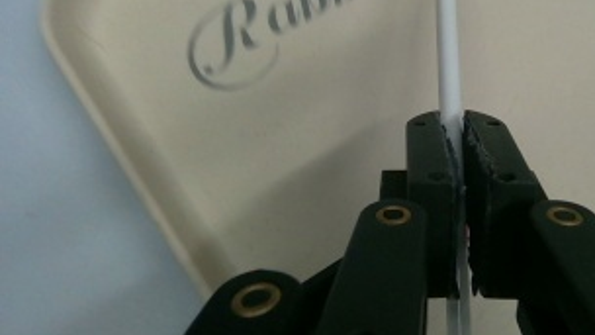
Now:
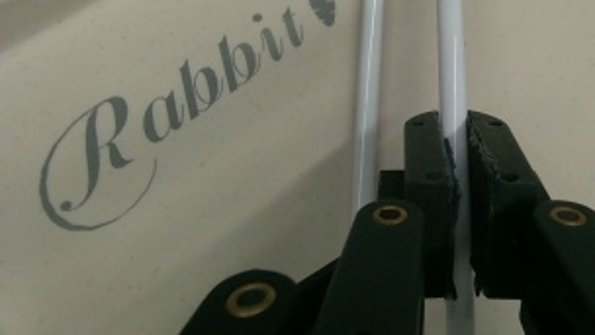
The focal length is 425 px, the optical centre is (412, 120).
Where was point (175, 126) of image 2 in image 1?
[293, 24]
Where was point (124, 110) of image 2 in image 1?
[253, 7]
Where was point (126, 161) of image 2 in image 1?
[254, 45]
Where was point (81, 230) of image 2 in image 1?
[220, 89]
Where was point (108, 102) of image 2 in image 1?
[241, 1]
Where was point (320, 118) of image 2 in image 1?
[406, 31]
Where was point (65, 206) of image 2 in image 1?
[207, 70]
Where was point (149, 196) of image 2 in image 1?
[272, 71]
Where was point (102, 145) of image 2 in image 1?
[236, 30]
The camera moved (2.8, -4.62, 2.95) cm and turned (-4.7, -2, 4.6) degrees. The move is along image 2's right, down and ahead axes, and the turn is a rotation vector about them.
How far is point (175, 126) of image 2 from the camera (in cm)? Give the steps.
Same point in image 1: (293, 24)
Lens distortion: small
With the camera's turn undone = (293, 24) rotated by (4.7, 2, -4.6) degrees = (298, -3)
Disparity in y = -3 - 126 = -129 px
Pixels from centre = -3 - 120 = -123 px
Depth = (focal length × move down - pixels from centre × move ahead) / disparity = (425 × (-4.62) - (-123) × 2.95) / (-129) = (-1963.5 - (-362.85)) / (-129) = -1600.65 / (-129) = 12.4 cm
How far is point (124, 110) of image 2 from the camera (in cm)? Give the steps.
Same point in image 1: (253, 7)
Lens distortion: small
With the camera's turn undone = (253, 7) rotated by (4.7, 2, -4.6) degrees = (256, -17)
Disparity in x = 256 - 124 = 132 px
Pixels from centre = 256 - 412 = -156 px
Depth = (focal length × move right - pixels from centre × move ahead) / disparity = (425 × 2.8 - (-156) × 2.95) / 132 = (1190 - (-460.2)) / 132 = 1650.2 / 132 = 12.5 cm
